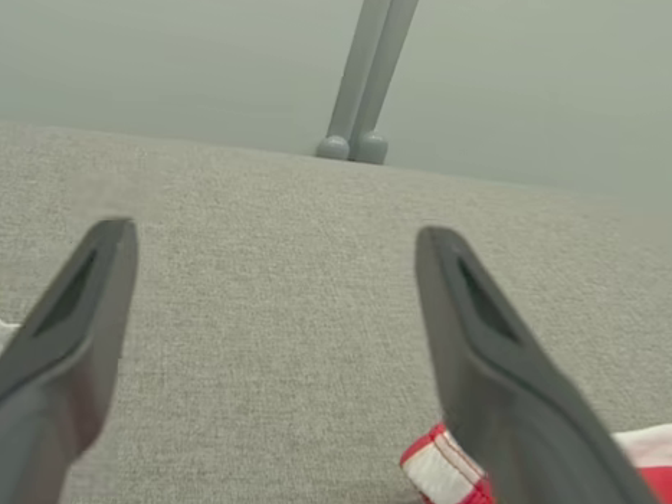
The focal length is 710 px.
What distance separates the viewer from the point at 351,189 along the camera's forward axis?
0.433m

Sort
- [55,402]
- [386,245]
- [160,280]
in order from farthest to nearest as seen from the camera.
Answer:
[386,245]
[160,280]
[55,402]

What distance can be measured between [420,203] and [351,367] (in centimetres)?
17.1

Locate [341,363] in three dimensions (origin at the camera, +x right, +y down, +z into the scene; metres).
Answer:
(0.002, 0.046, 0.297)

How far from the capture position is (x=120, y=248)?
9.3 centimetres

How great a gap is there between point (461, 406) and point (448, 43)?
2.384 ft

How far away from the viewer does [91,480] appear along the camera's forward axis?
0.223 metres

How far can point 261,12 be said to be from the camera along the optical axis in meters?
0.675

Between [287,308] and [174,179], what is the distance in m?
0.120

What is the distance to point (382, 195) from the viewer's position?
0.437 m

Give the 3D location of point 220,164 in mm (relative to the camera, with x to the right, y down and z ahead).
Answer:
(-69, -53, 415)

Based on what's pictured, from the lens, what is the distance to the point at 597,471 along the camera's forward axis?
0.229 ft

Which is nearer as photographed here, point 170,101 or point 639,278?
point 639,278

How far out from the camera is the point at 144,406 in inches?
9.86

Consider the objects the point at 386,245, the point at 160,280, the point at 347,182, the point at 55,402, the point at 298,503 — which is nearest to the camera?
the point at 55,402

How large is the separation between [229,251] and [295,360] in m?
0.075

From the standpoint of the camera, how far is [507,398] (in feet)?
0.255

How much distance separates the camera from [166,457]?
9.36 inches

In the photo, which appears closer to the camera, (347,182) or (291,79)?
(347,182)

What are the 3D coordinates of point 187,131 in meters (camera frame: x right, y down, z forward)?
(-0.158, -0.129, 0.731)

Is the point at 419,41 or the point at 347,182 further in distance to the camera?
the point at 419,41

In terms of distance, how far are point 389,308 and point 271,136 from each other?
0.462 metres

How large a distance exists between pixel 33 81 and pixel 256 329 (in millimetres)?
488
